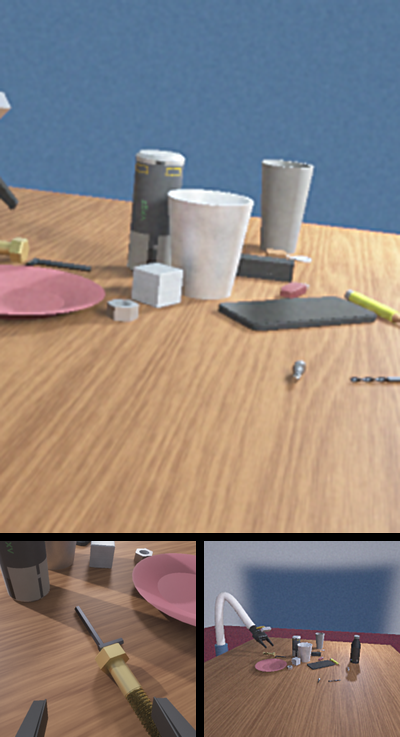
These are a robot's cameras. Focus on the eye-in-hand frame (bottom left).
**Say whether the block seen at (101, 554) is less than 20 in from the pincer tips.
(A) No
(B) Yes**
(B) Yes

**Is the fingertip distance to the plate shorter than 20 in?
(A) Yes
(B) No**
(A) Yes

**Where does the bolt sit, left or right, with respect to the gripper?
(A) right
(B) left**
(A) right

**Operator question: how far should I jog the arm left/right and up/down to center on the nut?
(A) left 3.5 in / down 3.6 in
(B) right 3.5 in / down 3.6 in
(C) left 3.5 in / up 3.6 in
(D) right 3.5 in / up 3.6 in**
(D) right 3.5 in / up 3.6 in

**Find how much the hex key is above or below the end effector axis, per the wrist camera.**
up 0.4 in

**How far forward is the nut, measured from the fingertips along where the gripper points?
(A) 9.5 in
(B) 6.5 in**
(A) 9.5 in

